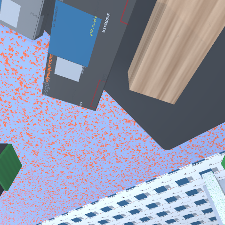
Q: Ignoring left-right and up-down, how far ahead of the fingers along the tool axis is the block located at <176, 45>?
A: 10 cm.
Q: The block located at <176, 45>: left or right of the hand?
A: Right.
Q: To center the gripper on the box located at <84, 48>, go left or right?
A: Left.
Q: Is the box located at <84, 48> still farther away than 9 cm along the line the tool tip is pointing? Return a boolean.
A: False
